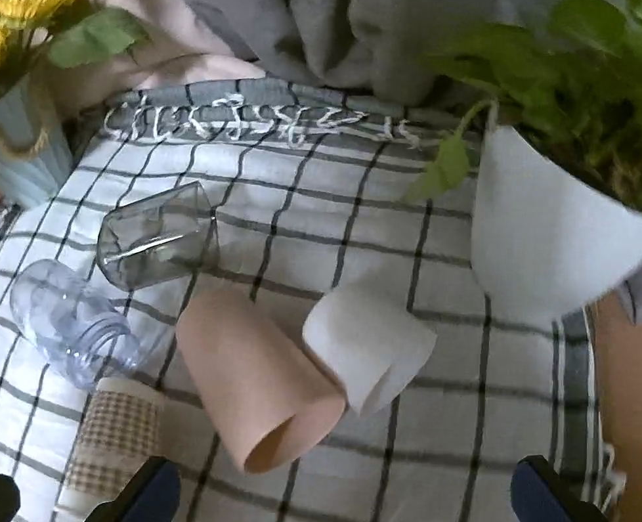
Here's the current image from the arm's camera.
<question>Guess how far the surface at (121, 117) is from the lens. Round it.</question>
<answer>~45 cm</answer>
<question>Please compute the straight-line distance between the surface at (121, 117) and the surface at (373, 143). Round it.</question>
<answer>~32 cm</answer>
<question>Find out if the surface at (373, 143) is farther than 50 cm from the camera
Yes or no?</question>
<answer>no</answer>
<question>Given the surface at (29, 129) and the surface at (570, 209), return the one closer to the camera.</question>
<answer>the surface at (570, 209)</answer>
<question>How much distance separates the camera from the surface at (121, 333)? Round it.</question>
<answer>~26 cm</answer>
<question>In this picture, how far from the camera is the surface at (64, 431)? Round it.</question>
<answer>~26 cm</answer>
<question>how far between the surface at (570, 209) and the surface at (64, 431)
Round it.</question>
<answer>~38 cm</answer>
